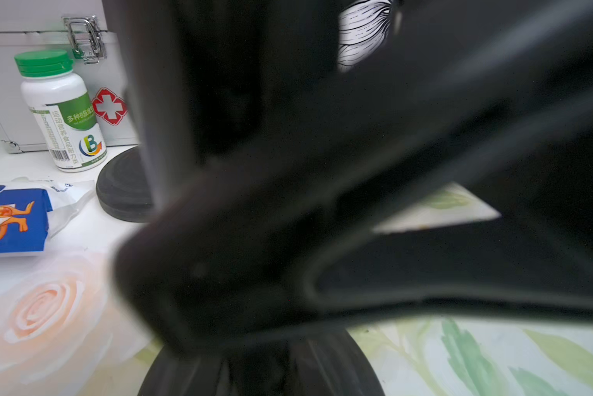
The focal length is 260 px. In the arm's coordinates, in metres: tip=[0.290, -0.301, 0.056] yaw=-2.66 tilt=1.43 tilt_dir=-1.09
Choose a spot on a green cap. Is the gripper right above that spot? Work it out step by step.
Green cap: at (40, 63)
Going straight down, the gripper lands at: (259, 389)
Gap right in the picture: about -0.197 m
Gap up in the picture: about 0.195 m
Picture right, in the arm's axes = (cos(yaw), sin(yaw)) = (cos(-2.66), sin(-2.66)) = (-0.886, -0.463)
Picture up, in the arm's axes = (-sin(yaw), cos(yaw)) = (0.463, -0.886)
Move = gap right * picture right + gap up * picture up = -0.197 * (-0.886, -0.463) + 0.195 * (0.463, -0.886) = (0.265, -0.082) m
Target = tip + move = (0.290, -0.301) + (0.265, -0.082) = (0.555, -0.383) m
Length of the move = sqrt(0.265^2 + (-0.082)^2) = 0.277 m
Lined up (within 0.02 m)? 0.277 >= 0.02, so no
